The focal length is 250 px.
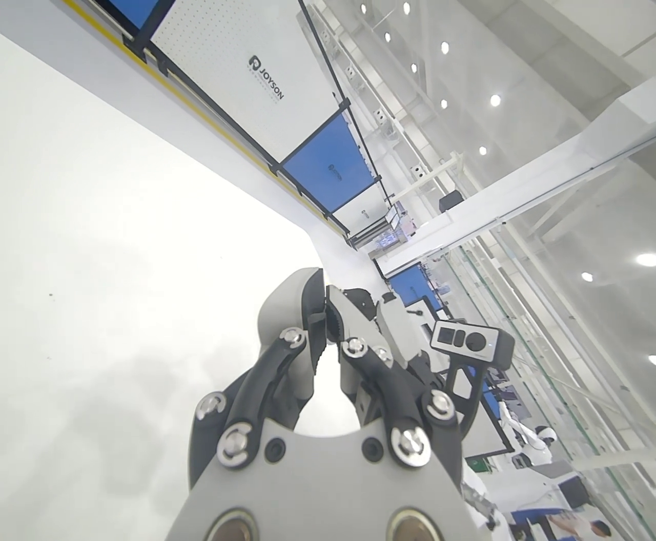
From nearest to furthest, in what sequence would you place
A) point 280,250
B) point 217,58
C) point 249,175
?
point 280,250 → point 217,58 → point 249,175

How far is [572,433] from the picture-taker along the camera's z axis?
12.525 ft

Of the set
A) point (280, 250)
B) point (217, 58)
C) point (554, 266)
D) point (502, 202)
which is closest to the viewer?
point (280, 250)

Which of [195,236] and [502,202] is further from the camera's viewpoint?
[502,202]

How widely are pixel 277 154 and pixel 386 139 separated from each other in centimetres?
351.4

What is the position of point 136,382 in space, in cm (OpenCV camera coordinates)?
(-16.1, 8.6, 19.9)

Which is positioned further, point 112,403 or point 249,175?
point 249,175

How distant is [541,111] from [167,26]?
3.770 m

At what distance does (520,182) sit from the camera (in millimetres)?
2469

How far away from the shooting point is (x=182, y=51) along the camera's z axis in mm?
1390

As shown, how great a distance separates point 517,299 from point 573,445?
2.664m

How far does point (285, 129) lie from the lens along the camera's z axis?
1.975m

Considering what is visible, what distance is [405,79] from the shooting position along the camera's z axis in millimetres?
4576

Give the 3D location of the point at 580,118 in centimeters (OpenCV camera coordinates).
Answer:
(269.4, -172.3, 226.5)

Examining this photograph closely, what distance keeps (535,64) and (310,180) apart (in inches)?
109.59

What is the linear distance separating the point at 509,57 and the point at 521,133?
0.907 m

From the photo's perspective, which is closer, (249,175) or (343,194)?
(249,175)

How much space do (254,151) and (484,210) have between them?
2621 millimetres

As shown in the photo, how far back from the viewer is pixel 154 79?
142.7cm

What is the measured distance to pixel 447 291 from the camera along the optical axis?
419.4cm

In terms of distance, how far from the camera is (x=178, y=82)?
5.102ft

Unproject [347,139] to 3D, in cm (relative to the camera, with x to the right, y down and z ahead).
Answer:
(24.6, -139.6, 224.6)

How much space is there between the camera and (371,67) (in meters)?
4.784
